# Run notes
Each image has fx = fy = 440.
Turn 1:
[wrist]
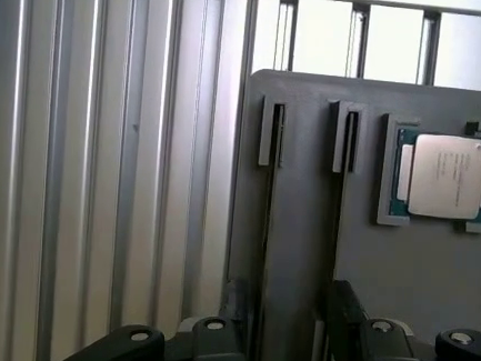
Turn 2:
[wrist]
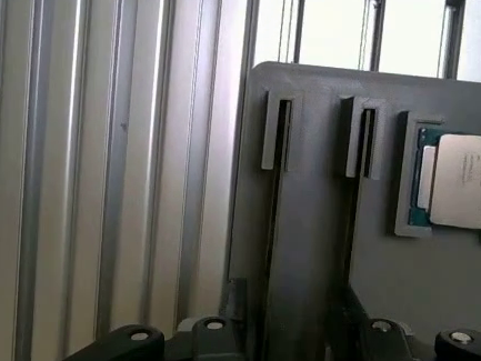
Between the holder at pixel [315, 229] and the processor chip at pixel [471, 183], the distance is 74 mm.
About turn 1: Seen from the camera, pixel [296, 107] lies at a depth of 232 mm.
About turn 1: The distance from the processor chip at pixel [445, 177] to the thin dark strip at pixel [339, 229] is 63 mm.
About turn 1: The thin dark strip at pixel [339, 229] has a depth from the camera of 212 mm.
